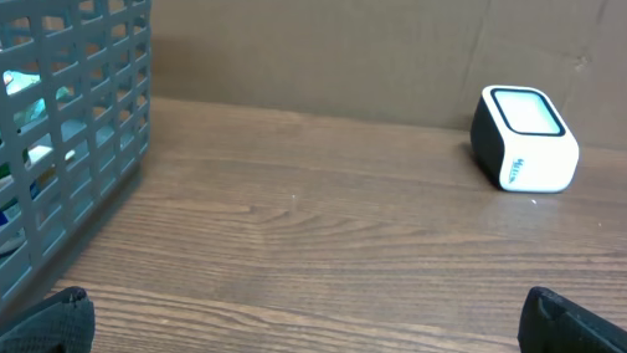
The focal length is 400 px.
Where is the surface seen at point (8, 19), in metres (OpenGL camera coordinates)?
(-0.149, 0.077, -0.188)

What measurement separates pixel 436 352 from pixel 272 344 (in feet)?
0.372

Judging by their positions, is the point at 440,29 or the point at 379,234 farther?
the point at 440,29

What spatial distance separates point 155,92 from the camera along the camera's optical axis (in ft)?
2.063

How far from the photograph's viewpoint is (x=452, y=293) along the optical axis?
0.331 m

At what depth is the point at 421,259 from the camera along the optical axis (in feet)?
1.188

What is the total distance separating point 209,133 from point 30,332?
1.560 feet

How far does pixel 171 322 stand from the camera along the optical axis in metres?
0.281

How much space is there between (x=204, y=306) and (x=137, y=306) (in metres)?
0.048

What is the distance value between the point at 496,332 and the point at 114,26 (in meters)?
0.359

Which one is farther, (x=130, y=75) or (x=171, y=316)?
(x=130, y=75)

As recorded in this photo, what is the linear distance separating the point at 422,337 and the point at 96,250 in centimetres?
26.7

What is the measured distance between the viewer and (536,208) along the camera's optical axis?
17.67 inches

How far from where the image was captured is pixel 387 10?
0.541 metres

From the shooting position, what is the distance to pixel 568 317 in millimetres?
76

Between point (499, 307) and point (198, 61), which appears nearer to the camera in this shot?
point (499, 307)

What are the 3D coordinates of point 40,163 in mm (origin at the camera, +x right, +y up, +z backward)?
(-162, 8, -233)

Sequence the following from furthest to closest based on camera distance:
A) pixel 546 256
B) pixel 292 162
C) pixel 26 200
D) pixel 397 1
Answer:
pixel 397 1 → pixel 292 162 → pixel 546 256 → pixel 26 200

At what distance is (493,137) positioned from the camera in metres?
0.474

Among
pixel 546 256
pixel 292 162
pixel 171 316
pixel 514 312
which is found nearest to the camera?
pixel 514 312

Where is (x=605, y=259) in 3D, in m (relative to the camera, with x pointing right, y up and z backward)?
(0.273, -0.077, -0.385)

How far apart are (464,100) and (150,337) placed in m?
0.511

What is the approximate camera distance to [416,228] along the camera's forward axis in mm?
401
